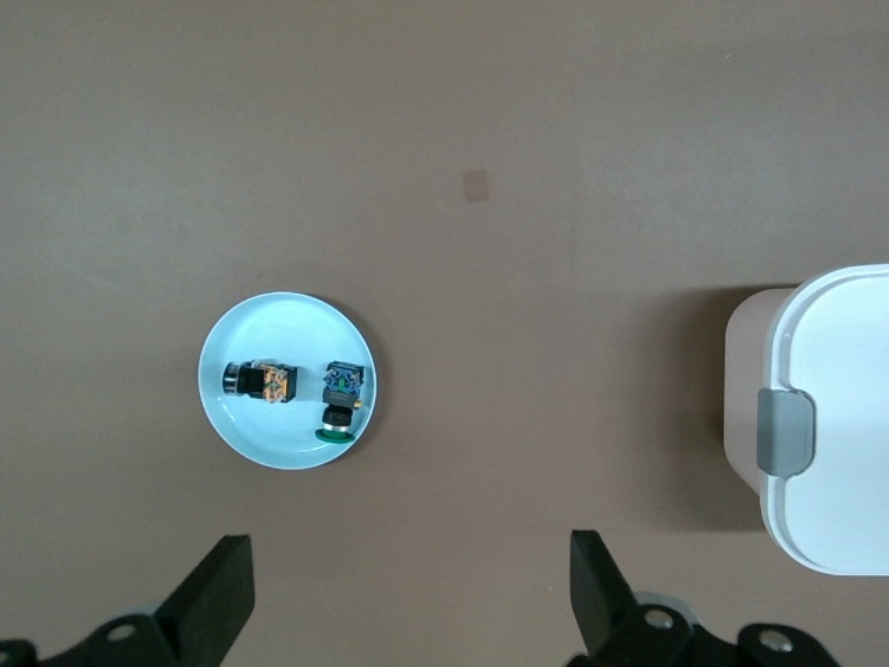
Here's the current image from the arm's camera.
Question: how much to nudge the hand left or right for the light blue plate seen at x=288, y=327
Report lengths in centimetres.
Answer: 15.6 cm to the left

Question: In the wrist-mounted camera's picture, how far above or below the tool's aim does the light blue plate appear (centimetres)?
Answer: 4.0 cm up

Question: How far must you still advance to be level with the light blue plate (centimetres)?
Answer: 39.7 cm

